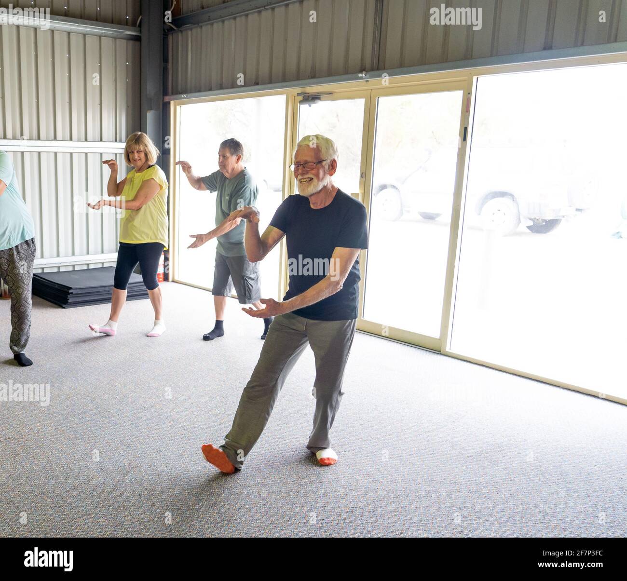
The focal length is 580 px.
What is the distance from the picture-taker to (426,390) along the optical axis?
4.10 meters

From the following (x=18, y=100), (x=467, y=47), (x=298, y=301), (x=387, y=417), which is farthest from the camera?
(x=18, y=100)

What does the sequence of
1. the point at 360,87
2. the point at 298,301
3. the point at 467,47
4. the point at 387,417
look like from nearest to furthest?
the point at 298,301 < the point at 387,417 < the point at 467,47 < the point at 360,87

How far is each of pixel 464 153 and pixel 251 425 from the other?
9.31 feet

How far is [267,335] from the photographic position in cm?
275

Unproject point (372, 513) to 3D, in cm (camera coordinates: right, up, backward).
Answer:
(26, -98, -257)

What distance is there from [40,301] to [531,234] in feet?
17.8

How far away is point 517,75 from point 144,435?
346 centimetres

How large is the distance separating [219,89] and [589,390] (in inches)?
188

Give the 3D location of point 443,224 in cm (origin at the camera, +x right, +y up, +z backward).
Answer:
(121, 61, -541)

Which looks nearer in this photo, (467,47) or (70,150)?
(467,47)

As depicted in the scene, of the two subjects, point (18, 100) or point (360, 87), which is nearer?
point (360, 87)

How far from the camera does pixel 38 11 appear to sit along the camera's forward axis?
6250 millimetres

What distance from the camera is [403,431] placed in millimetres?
3434

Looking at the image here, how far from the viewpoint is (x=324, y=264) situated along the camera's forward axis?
2660 mm

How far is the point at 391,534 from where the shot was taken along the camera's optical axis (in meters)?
2.42

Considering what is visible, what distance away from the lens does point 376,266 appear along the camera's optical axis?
18.3 feet

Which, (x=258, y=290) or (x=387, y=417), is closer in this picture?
(x=387, y=417)

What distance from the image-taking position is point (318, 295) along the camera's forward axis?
100.0 inches

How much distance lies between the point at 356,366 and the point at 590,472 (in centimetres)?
190

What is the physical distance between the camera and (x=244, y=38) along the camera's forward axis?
6117 mm

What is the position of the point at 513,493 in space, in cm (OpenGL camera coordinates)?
(95, -97, -278)

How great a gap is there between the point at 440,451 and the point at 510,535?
782 millimetres
